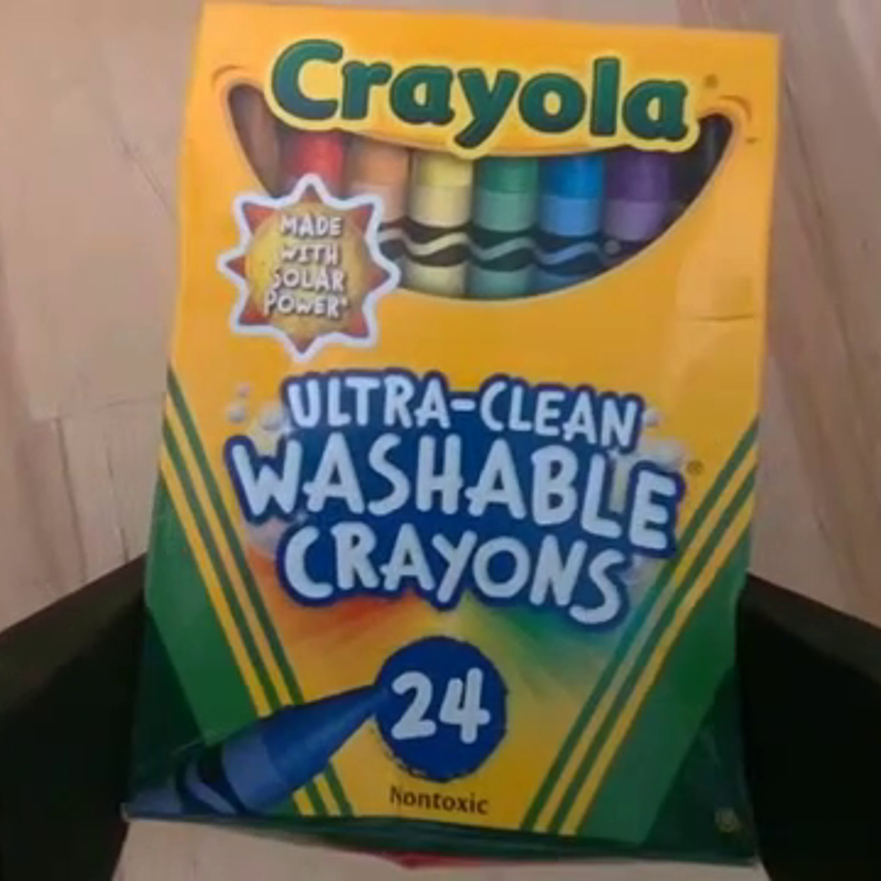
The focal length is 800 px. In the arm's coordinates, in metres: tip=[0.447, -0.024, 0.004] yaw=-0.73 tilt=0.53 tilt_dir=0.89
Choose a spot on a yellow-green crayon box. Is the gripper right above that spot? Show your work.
Yellow-green crayon box: pixel (466, 441)
Going straight down, the gripper lands at: (434, 578)
Error right in the picture: about 0.003 m
Error up in the picture: about 0.015 m
Picture right, in the arm's axes = (cos(yaw), sin(yaw)) = (cos(-0.73), sin(-0.73)) = (0.745, -0.667)
Picture up, in the arm's axes = (-sin(yaw), cos(yaw)) = (0.667, 0.745)
Move = error right * picture right + error up * picture up = 0.003 * (0.745, -0.667) + 0.015 * (0.667, 0.745) = (0.012, 0.009) m
Target = tip + move = (0.447, -0.024) + (0.012, 0.009) = (0.459, -0.015) m
Distance to move = sqrt(0.012^2 + 0.009^2) = 0.015 m
Lined up (within 0.02 m)? 0.015 < 0.02, so yes
